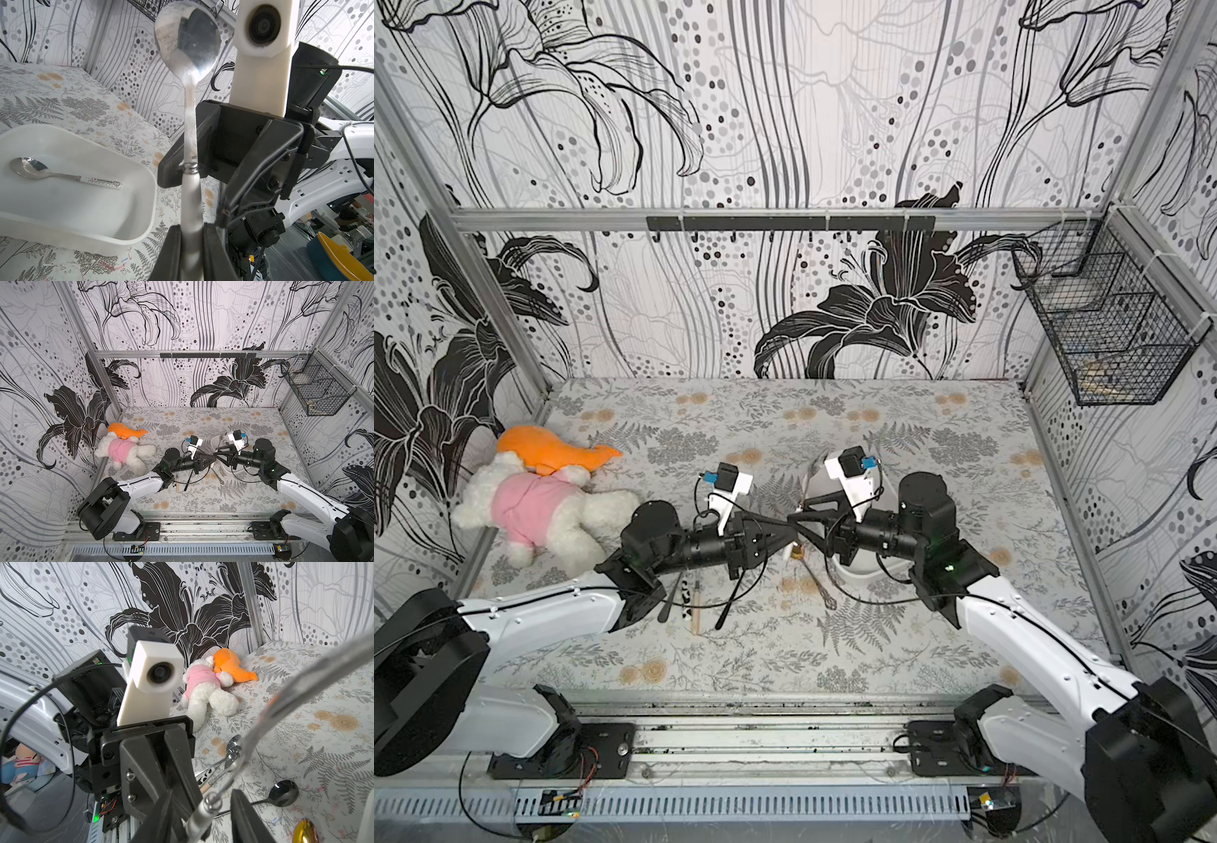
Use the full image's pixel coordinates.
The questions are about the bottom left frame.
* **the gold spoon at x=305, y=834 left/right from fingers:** 146 millimeters right.
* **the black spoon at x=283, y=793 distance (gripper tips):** 250 millimeters.
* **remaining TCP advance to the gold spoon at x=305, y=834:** 70 millimeters.
